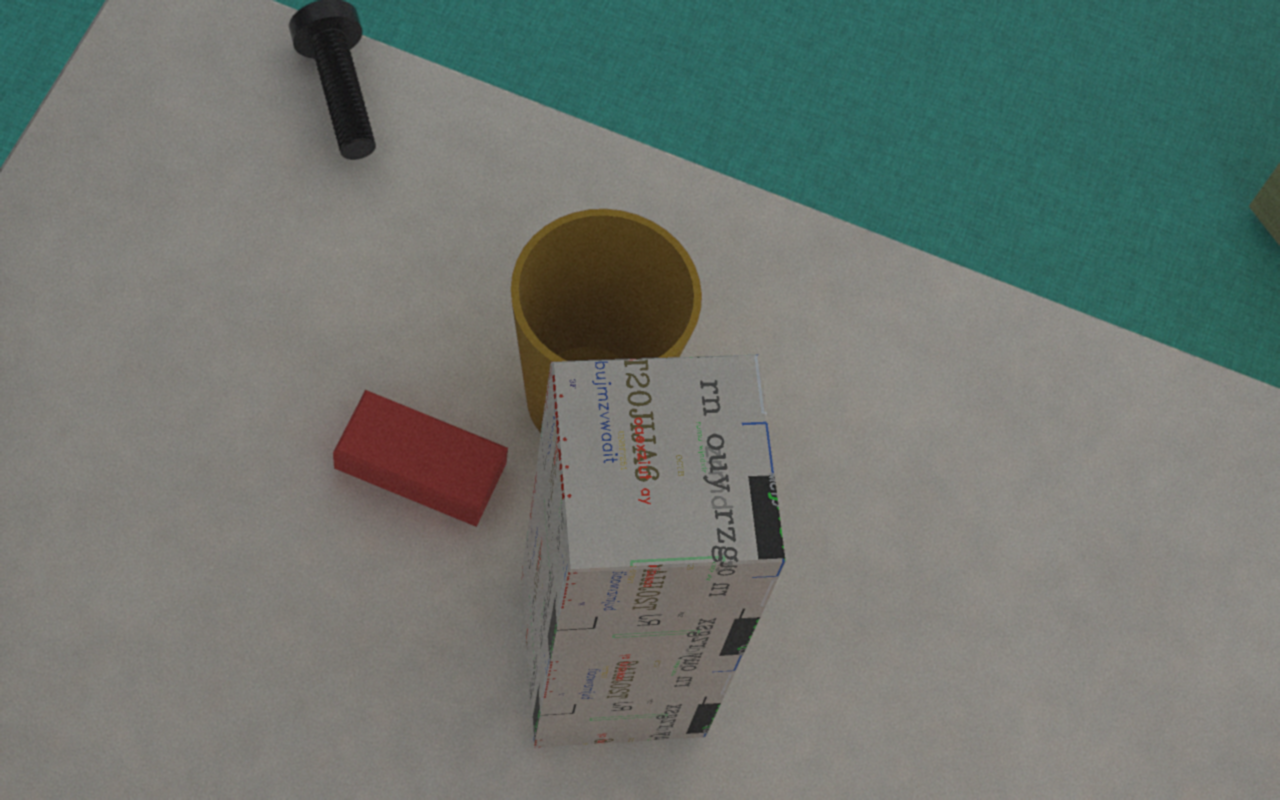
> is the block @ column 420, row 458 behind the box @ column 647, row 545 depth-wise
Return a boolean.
true
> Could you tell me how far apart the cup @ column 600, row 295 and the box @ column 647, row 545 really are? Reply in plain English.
Estimated: 22.1 centimeters.
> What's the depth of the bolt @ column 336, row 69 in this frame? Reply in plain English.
The camera is 88.8 centimeters from the bolt @ column 336, row 69.
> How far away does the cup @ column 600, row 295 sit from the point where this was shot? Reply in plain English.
83.3 centimeters from the camera.
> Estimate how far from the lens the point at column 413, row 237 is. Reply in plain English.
The point at column 413, row 237 sits about 88.3 centimeters away.
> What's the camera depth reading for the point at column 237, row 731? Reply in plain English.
Close to 78.6 centimeters.
